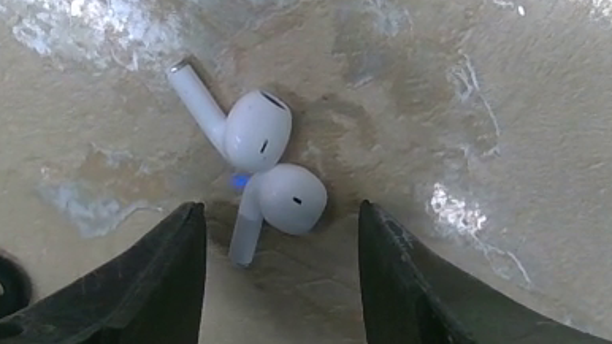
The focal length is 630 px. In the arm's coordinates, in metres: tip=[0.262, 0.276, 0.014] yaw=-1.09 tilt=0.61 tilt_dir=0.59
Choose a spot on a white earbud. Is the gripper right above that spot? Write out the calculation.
White earbud: at (283, 195)
Where the gripper would land: (280, 216)
Error right in the picture ≈ 0.001 m
Error up in the picture ≈ 0.006 m
Picture right, in the arm's axes = (cos(yaw), sin(yaw)) = (cos(-1.09), sin(-1.09)) = (0.462, -0.887)
Picture up, in the arm's axes = (-sin(yaw), cos(yaw)) = (0.887, 0.462)
Move = error right × picture right + error up × picture up = 0.001 × (0.462, -0.887) + 0.006 × (0.887, 0.462) = (0.006, 0.002) m
Goal = tip + move = (0.262, 0.276) + (0.006, 0.002) = (0.268, 0.278) m
Length of the move = √(0.006² + 0.002²) = 0.006 m
Lined up (within 0.02 m)? 0.006 < 0.02, so yes
